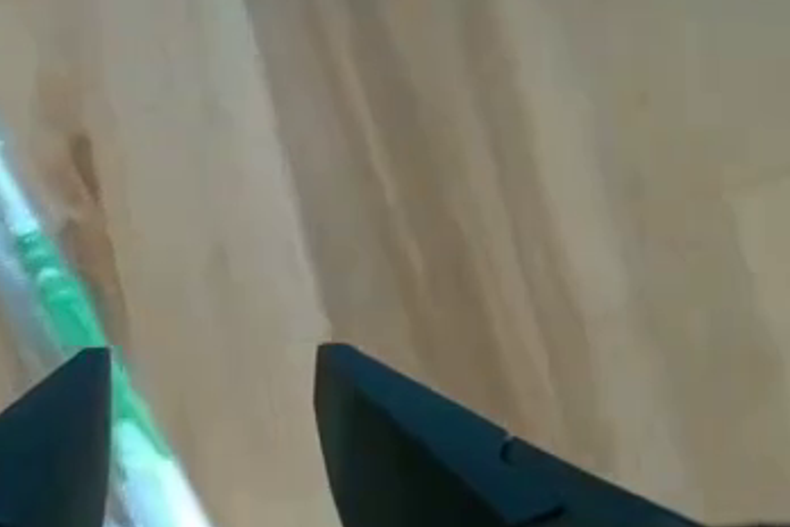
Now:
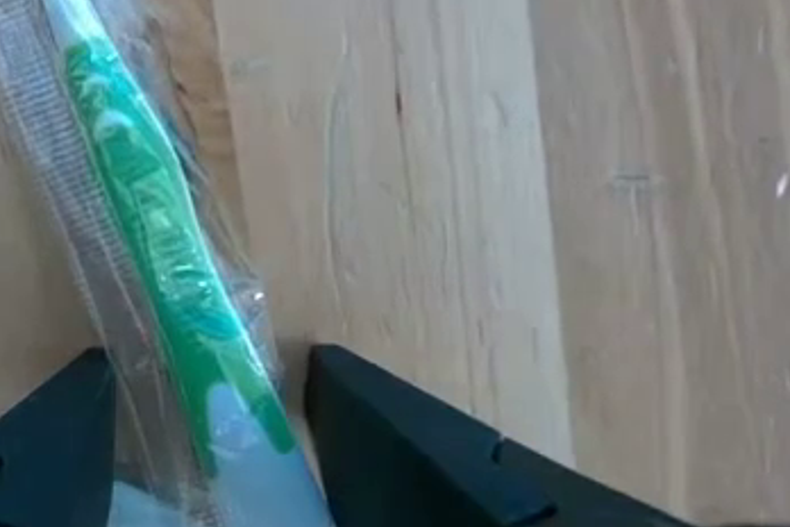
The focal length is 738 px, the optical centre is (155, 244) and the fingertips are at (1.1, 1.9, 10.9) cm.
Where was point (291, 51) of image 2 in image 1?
[152, 230]
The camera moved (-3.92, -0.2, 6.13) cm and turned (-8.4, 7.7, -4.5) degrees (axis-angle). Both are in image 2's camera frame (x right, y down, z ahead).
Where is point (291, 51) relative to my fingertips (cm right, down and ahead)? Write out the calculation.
In image 1: (152, 230)
Lens distortion: small
With the camera's turn undone = (152, 230) rotated by (8.4, -7.7, 4.5) degrees = (57, 116)
Shift in x = 57 - 291 = -234 px
Pixels from centre = 57 - 155 = -98 px
Depth = (focal length * move right - pixels from centre * move ahead) / shift = (738 * (-3.92) - (-98) * 6.13) / (-234) = (-2892.96 - (-600.74)) / (-234) = -2292.22 / (-234) = 9.8 cm
Right of the camera = (x - centre x) * depth / focal length = (291 - 155) * 9.8 / 738 = 1.8 cm
Down from the camera = (y - centre y) * depth / focal length = (51 - 244) * 9.8 / 738 = -2.6 cm
From the fingertips = (right, down, depth) - fingertips = (1.8, -2.6, 9.8) - (1.1, 1.9, 10.9) = (0.7, -4.5, -1.1) cm
If I closed now, would that point be between the fingertips? no
